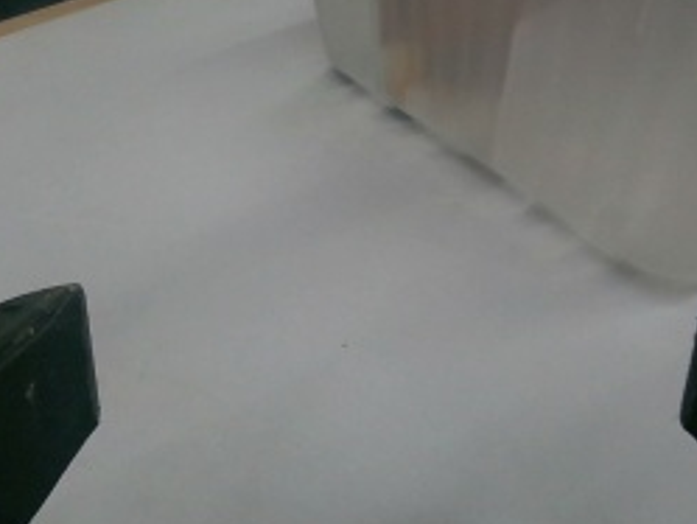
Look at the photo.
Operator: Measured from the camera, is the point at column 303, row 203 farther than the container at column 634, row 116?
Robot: Yes
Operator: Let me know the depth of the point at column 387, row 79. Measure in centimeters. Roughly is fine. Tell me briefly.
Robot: Depth: 27 centimeters.
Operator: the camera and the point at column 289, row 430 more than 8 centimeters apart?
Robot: Yes
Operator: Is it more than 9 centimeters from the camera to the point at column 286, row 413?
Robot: Yes
